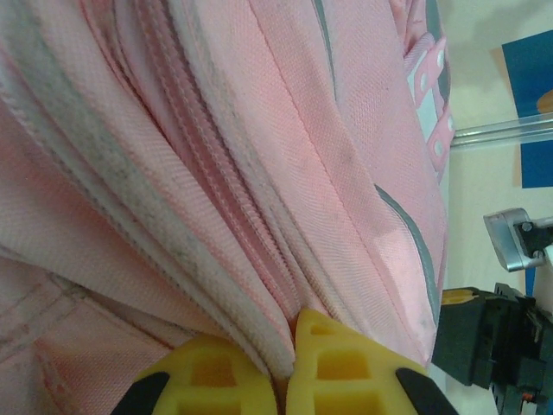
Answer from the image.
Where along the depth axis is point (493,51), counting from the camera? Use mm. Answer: Maybe 506 mm.
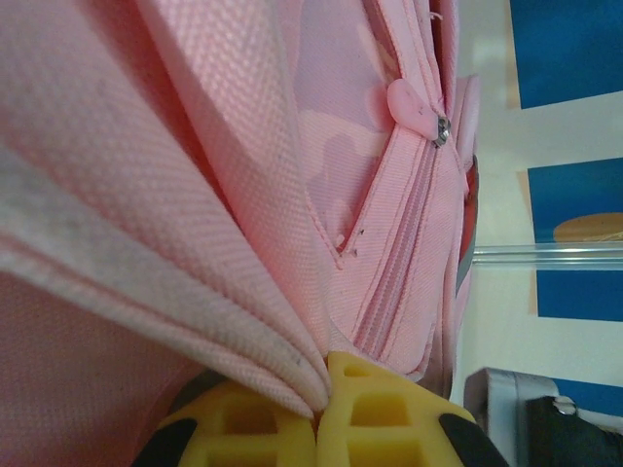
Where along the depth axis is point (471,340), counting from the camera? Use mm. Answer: Maybe 762 mm.
